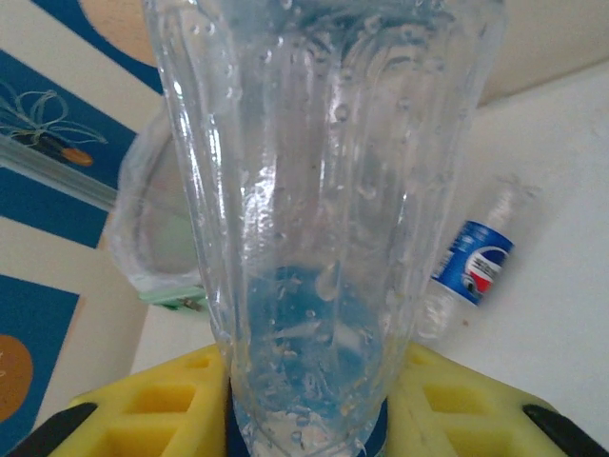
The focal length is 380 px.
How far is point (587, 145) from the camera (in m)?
0.415
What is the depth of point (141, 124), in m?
0.663
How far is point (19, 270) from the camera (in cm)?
73.8
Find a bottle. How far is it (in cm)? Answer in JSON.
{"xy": [468, 268], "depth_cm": 38.8}
